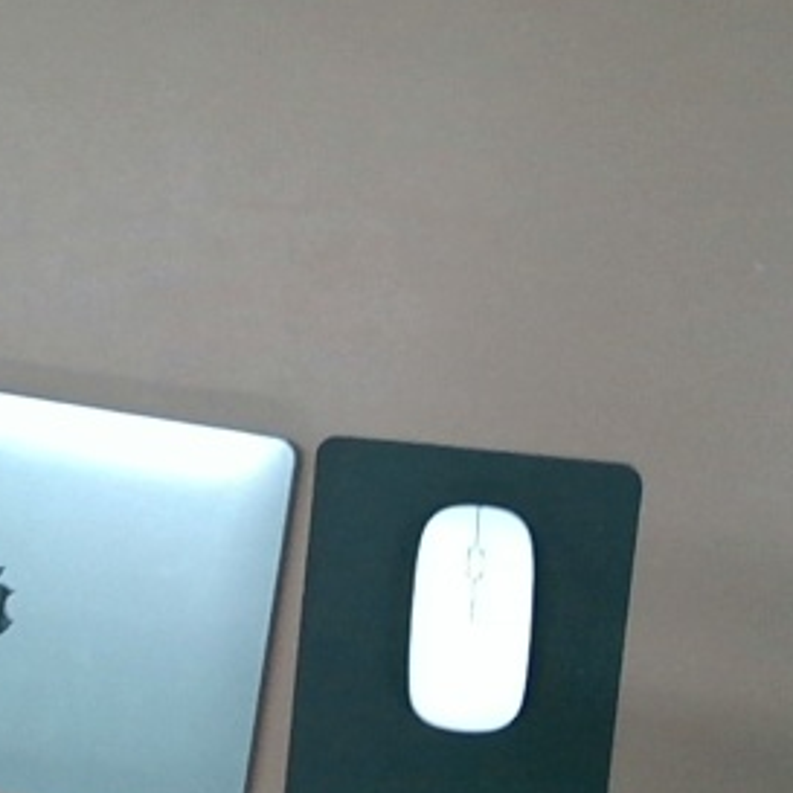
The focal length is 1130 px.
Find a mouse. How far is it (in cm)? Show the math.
Location: (472, 614)
Edge pixels: (463, 731), (478, 508)
Size in pixels = √((478 − 463)² + (731 − 508)²) = 224 px
Actual size ≈ 11.2 cm
Distance from the camera = focal length × actual size / size in pixels = 1130 × 11.2 / 224 = 56.5 cm
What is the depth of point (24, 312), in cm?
59.4
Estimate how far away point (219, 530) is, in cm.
57.7
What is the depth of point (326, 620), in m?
0.582
